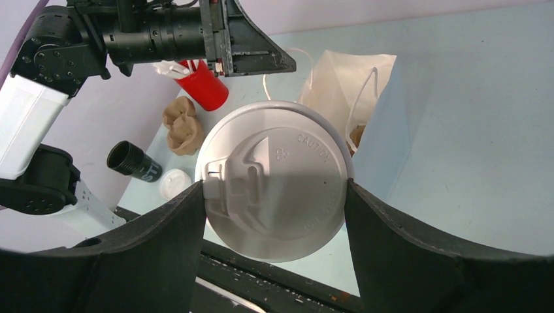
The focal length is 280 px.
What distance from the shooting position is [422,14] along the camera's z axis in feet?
2.385

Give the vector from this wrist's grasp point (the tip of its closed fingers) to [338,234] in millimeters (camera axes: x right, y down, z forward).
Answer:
(120, 140, 417)

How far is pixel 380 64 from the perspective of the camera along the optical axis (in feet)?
1.267

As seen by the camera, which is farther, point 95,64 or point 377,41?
point 377,41

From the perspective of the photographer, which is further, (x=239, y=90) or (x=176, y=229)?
(x=239, y=90)

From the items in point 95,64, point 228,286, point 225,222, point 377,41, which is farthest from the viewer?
point 377,41

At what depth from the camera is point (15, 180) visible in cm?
38.7

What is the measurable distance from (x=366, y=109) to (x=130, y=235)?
19.99 inches

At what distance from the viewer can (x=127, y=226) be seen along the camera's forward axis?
0.288ft

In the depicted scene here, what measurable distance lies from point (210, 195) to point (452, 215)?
19.69 inches

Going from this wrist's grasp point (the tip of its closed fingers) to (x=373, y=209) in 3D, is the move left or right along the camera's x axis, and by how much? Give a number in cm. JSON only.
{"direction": "right", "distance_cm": 3.6}

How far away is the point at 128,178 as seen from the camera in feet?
3.240

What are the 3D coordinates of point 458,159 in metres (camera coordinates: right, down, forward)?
(0.343, 0.005, 0.535)

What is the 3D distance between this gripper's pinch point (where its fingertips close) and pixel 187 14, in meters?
0.249

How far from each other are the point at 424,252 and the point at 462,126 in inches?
23.65

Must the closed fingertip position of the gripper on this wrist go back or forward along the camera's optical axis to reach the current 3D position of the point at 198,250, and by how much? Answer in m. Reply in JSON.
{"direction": "back", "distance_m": 0.023}

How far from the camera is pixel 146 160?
32.20 inches

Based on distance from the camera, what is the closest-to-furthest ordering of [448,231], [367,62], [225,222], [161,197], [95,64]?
[225,222] < [95,64] < [367,62] < [448,231] < [161,197]

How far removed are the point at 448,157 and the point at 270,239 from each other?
52.0cm

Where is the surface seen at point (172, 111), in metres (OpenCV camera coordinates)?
(-0.348, -0.146, 0.916)

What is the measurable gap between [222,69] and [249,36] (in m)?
0.048

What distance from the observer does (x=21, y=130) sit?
0.337 metres

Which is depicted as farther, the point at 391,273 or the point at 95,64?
the point at 95,64

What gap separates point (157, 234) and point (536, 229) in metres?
0.575

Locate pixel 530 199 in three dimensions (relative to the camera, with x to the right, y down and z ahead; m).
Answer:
(0.415, 0.070, 0.460)

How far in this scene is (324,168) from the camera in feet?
0.470

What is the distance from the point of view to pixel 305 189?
0.144 metres
